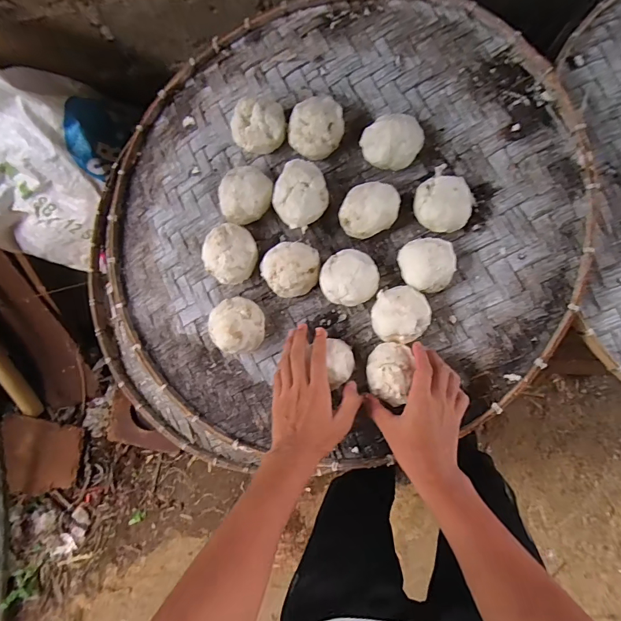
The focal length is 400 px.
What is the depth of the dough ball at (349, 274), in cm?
57.5
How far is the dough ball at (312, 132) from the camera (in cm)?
59.7
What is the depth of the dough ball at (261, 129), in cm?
60.9
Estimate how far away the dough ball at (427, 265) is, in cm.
55.6
